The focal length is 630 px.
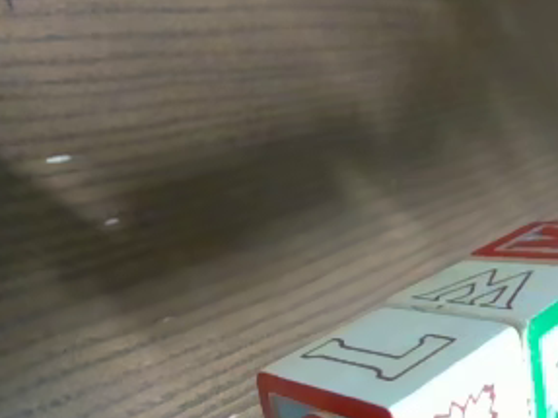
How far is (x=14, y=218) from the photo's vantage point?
12.9 cm

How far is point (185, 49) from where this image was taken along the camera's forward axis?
16.4 cm

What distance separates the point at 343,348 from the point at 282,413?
0.014 m

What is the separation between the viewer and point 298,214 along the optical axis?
0.184m

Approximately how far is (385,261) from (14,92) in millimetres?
125

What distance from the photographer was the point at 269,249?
175 millimetres

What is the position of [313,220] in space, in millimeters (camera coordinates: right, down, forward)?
(10, 4, 188)

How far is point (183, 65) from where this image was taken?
0.163 m

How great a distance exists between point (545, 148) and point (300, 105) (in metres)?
0.163

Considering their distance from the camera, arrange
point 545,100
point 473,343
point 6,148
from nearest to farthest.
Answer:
point 473,343 < point 6,148 < point 545,100

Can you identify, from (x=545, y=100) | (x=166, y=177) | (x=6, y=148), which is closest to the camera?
(x=6, y=148)

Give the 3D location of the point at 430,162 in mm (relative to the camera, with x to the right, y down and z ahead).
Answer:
(56, -17, 234)

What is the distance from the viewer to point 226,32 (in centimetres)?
17.4

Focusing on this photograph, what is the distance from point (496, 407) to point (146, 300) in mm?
84

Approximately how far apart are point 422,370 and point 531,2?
0.894ft

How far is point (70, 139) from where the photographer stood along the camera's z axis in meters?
0.140

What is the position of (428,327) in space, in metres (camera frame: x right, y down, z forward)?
(0.024, 0.019, 0.101)

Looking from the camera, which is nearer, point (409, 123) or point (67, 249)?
point (67, 249)

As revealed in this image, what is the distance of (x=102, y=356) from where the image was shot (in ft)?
0.451

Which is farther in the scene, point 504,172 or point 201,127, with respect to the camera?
point 504,172

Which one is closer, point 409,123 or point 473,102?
point 409,123

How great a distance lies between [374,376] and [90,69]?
9.7 centimetres

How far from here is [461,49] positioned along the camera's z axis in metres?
0.258
